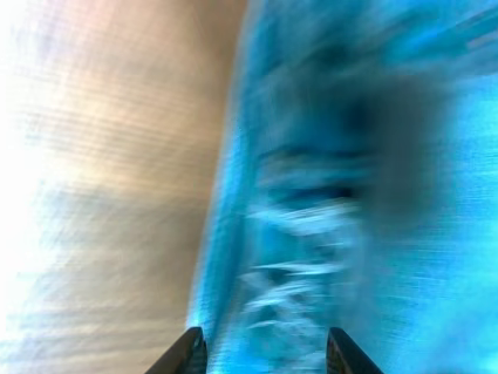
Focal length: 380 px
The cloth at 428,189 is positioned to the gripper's right.
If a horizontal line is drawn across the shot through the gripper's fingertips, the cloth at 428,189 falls above it.
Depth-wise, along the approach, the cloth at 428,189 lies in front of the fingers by 10.5 centimetres.
